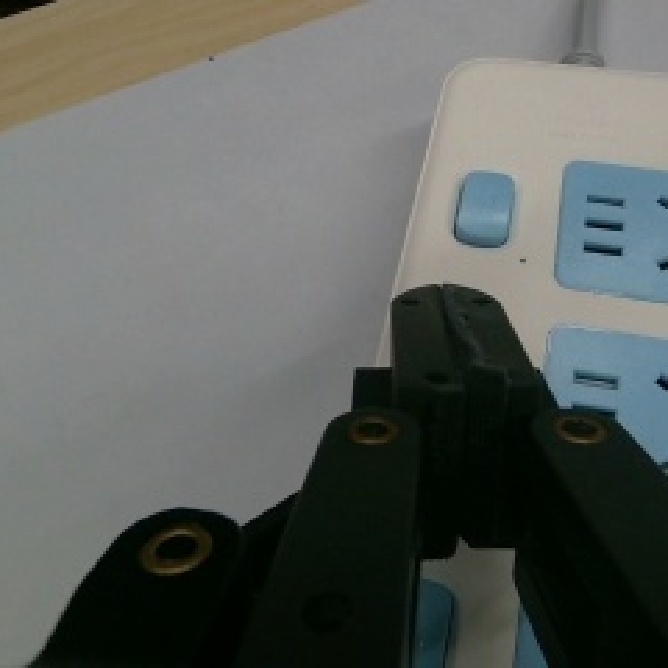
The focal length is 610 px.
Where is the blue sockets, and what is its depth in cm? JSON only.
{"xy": [644, 235], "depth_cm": 12.5}
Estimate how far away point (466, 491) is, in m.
0.08
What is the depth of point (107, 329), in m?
0.16
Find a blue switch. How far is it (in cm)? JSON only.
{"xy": [485, 207], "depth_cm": 12.9}
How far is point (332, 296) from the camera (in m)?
0.16
